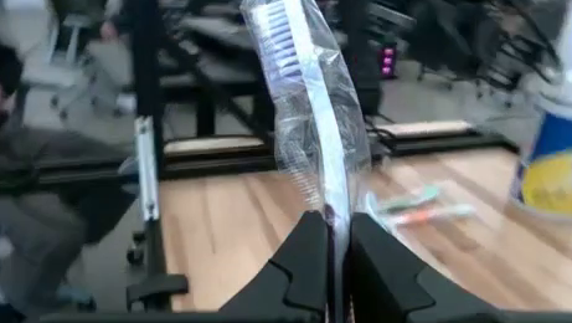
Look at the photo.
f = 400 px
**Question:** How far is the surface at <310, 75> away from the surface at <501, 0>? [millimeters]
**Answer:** 365 mm

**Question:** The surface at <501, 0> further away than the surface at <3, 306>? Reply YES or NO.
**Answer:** NO

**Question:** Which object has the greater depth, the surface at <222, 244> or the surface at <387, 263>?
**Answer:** the surface at <222, 244>

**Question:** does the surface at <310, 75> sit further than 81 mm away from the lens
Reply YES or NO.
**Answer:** YES

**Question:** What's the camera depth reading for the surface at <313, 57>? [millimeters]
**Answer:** 113 mm

